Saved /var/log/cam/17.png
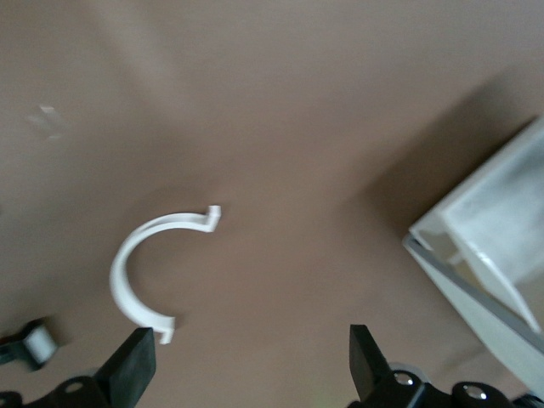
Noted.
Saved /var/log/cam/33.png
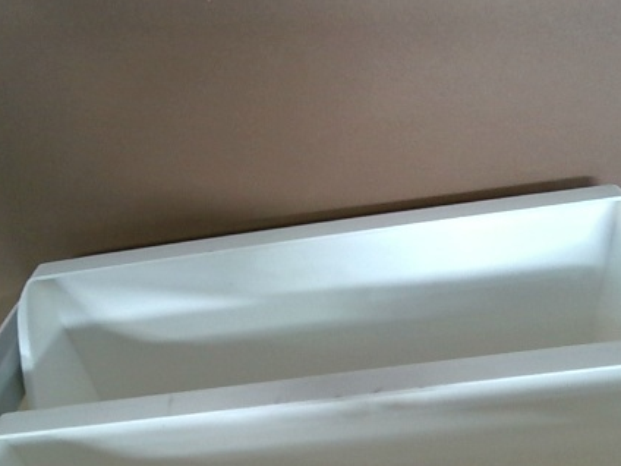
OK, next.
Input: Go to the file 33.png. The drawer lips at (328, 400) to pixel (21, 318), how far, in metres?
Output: 0.138 meters
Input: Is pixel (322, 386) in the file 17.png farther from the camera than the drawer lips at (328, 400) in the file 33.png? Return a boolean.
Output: true
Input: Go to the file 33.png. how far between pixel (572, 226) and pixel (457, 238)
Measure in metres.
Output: 0.045 meters
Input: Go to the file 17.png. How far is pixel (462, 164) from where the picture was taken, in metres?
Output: 0.464 meters
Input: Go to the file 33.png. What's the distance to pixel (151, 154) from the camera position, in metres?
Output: 0.232 meters
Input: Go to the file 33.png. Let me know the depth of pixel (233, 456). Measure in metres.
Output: 0.193 meters
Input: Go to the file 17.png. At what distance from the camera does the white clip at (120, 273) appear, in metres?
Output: 0.395 meters
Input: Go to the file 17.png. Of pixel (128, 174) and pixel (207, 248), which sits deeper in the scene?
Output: pixel (207, 248)
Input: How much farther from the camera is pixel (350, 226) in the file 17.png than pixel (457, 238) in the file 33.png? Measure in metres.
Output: 0.230 meters
